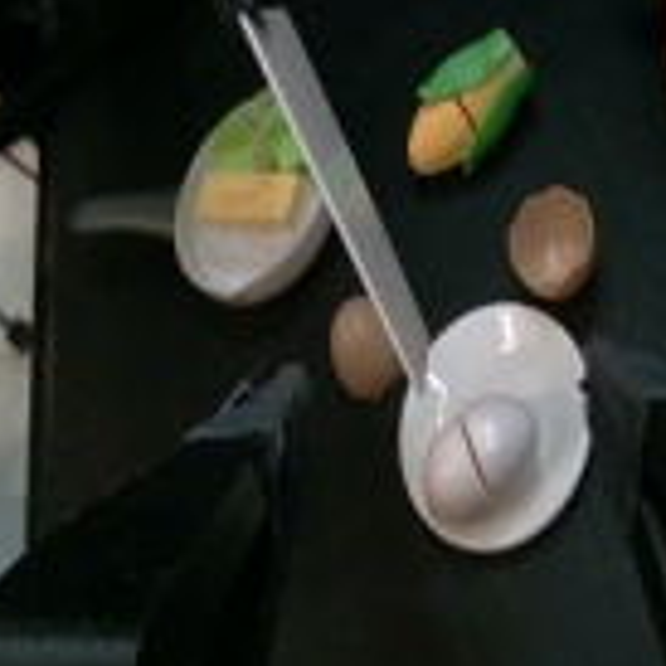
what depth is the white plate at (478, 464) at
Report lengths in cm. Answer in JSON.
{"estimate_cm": 33.7}
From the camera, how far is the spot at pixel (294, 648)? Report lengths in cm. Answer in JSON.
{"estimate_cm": 38.6}
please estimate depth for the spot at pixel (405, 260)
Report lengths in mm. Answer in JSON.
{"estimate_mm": 441}
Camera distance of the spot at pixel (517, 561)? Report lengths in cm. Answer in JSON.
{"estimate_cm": 34.5}
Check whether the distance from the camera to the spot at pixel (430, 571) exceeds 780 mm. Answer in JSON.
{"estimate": false}
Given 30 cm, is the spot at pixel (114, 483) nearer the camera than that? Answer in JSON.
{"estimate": false}
